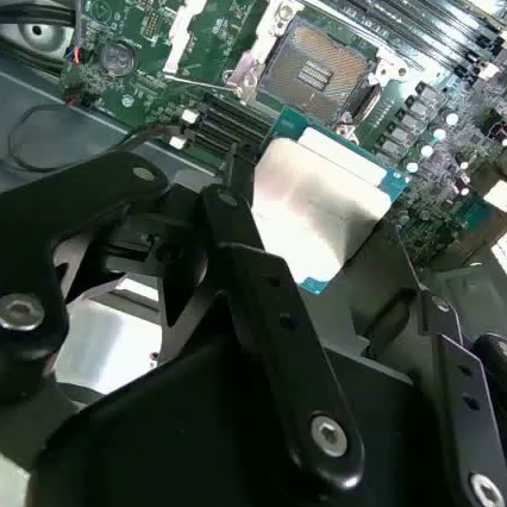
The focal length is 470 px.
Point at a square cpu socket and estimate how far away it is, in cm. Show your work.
Location: (313, 73)
Edges: (277, 52), (351, 92)
Size in pixels = sqrt((351 - 277)^2 + (92 - 52)^2) = 84 px
True size ≈ 5.4 cm
Depth = focal length * true size / size in pixels = 470 * 5.4 / 84 = 30.2 cm
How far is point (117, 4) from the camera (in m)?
0.276
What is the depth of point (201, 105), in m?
0.298
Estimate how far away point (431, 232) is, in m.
0.364
